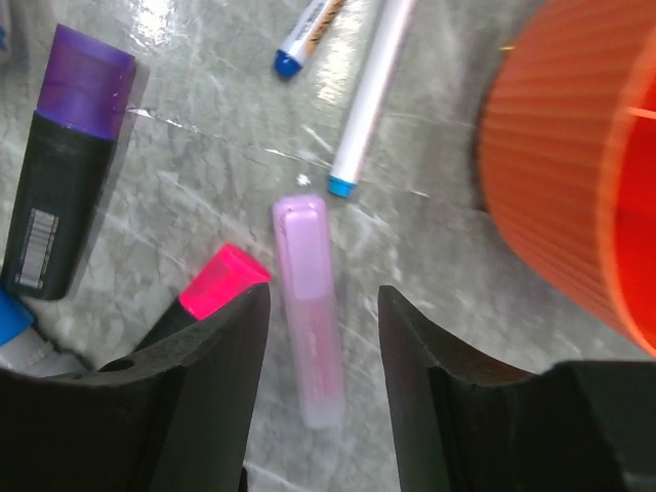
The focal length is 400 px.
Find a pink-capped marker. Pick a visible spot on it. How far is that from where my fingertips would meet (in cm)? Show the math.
Where the fingertips would meet: pixel (321, 293), depth ≈ 14.9 cm
Pink-capped marker: pixel (299, 215), depth ≈ 17.0 cm
Ahead = object depth − fingertip depth = 17.0 − 14.9 = 2.1 cm
Right of the fingertips ≈ -1.0 cm
Down from the fingertips ≈ -3.0 cm
Straight-line distance = √(ahead² + right² + down²) = √(2.1² + (-1.0)² + (-3.0)²) = 3.8 cm
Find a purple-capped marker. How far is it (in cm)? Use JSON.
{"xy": [89, 74], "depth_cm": 14.1}
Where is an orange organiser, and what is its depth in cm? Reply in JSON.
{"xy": [568, 146], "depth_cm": 11.2}
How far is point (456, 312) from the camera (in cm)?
21.2
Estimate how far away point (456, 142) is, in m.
0.186
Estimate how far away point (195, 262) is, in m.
0.182
